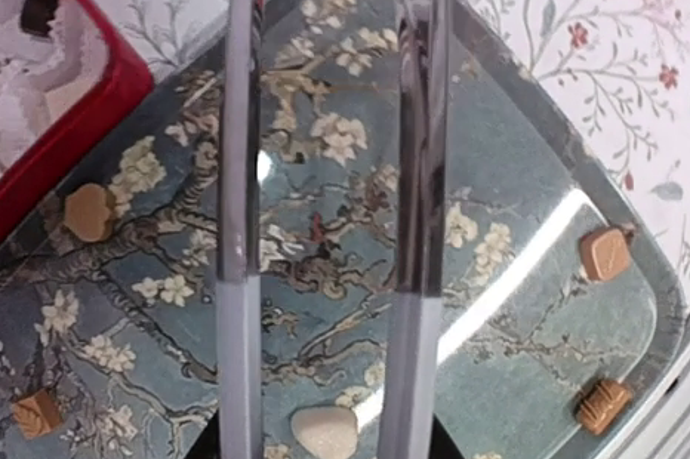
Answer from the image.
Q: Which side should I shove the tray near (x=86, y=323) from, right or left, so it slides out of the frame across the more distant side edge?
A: Left.
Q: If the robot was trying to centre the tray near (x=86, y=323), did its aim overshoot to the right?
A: Yes.
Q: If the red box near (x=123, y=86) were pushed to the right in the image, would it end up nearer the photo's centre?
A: Yes.
